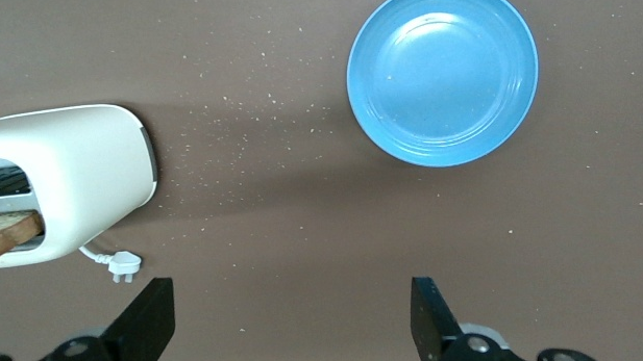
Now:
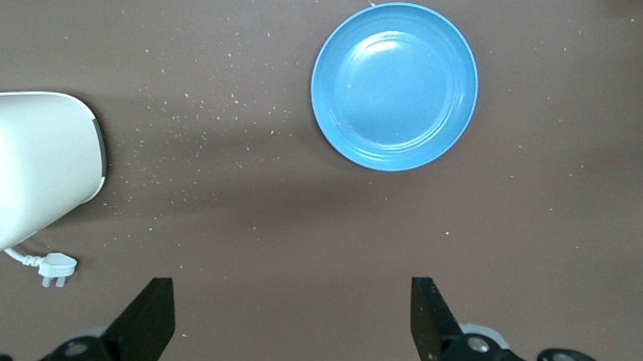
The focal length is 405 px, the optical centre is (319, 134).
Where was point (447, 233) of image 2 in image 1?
[511, 231]
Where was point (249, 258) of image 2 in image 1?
[298, 257]
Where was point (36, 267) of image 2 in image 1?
[107, 265]
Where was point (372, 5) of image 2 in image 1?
out of view
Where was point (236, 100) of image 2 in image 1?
[273, 99]
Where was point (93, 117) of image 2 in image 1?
[140, 125]
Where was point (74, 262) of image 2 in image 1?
[138, 260]
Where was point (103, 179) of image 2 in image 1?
[155, 183]
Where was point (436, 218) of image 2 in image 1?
[496, 215]
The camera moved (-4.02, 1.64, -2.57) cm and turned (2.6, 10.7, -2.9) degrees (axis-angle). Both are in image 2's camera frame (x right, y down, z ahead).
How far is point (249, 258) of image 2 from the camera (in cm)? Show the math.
In image 1: (298, 257)
Lens distortion: small
With the camera's turn undone = (298, 257) rotated by (-2.6, -10.7, 2.9) degrees = (213, 278)
Shift in x = 213 - 249 = -36 px
Pixels from centre = 213 - 319 = -106 px
Depth = (focal length · move right - pixels from centre · move ahead) / shift = (405 · (-4.02) - (-106) · (-2.57)) / (-36) = (-1628.1 - 272.42) / (-36) = -1900.52 / (-36) = 52.8 cm
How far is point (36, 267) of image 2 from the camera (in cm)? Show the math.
In image 1: (107, 265)
Lens distortion: small
With the camera's turn undone = (107, 265) rotated by (-2.6, -10.7, 2.9) degrees = (-14, 290)
Shift in x = -14 - 36 = -50 px
Pixels from centre = -14 - 319 = -333 px
Depth = (focal length · move right - pixels from centre · move ahead) / shift = (405 · (-4.02) - (-333) · (-2.57)) / (-50) = (-1628.1 - 855.81) / (-50) = -2483.91 / (-50) = 49.7 cm
